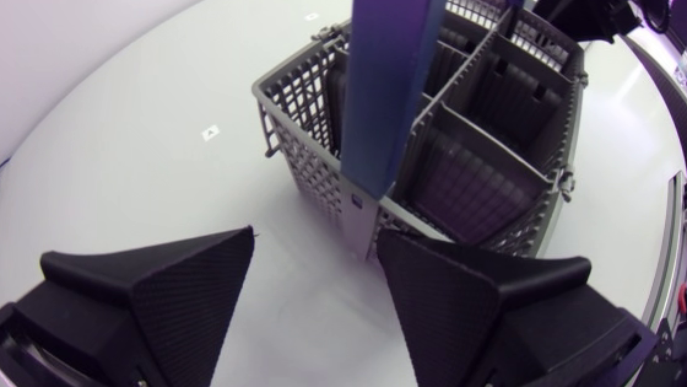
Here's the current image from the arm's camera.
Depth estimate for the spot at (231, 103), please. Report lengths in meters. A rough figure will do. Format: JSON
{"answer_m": 0.28}

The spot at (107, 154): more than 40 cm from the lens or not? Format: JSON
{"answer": false}

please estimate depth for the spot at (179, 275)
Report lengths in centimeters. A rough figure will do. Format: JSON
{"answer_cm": 5}

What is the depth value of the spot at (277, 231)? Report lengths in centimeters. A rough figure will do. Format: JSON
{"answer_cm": 22}

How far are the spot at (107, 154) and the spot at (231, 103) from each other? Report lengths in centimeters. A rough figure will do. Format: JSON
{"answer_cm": 18}

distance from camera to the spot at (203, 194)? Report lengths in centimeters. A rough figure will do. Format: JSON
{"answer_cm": 23}

